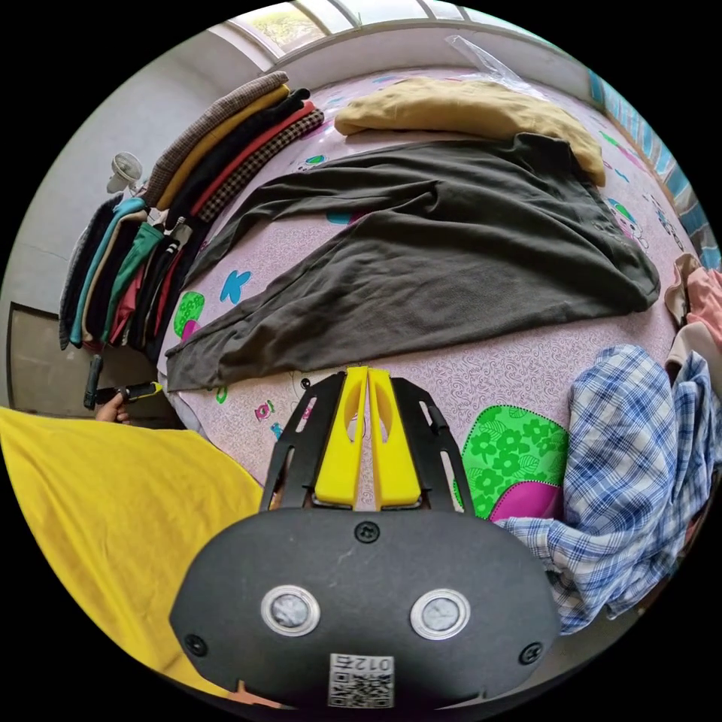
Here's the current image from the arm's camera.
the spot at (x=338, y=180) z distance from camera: 347mm
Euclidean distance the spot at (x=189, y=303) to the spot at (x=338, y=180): 559mm
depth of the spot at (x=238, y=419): 364mm
